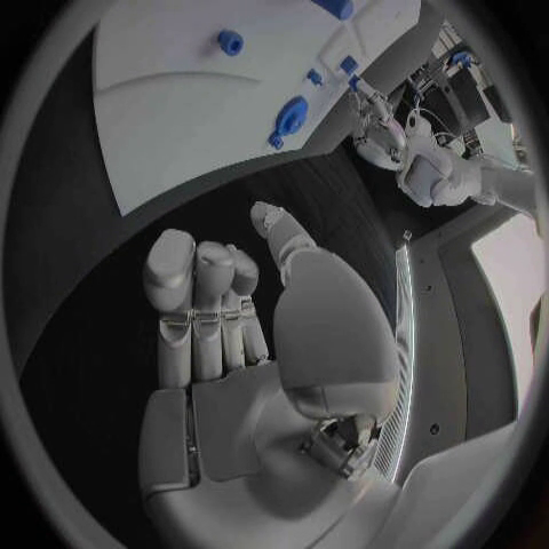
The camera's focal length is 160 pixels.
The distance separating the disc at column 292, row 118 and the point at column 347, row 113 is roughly 31.7cm.
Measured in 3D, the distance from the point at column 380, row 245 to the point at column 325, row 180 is 117.2cm.
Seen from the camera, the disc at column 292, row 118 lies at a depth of 18.2cm.
